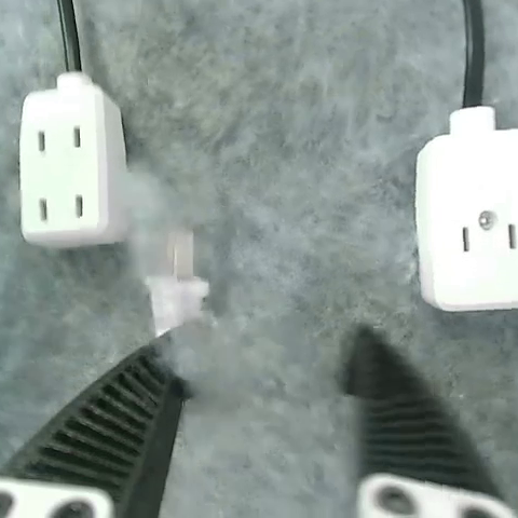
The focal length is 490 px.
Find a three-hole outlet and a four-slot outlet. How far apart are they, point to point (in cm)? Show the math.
Three-hole outlet: pixel (482, 215), depth: about 13.3 cm
Four-slot outlet: pixel (70, 178), depth: about 15.3 cm
Offset in the image plane: about 12.0 cm
Depth offset = 15.3 - 13.3 = 2.0 cm
Straight-line distance = sqrt(offset in the image plane^2 + depth offset^2) = sqrt(12.0^2 + 2.0^2) = 12.2 cm
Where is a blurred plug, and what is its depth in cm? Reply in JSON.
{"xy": [176, 291], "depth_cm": 16.4}
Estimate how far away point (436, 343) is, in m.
0.15
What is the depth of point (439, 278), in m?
0.13
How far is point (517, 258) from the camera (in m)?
0.13
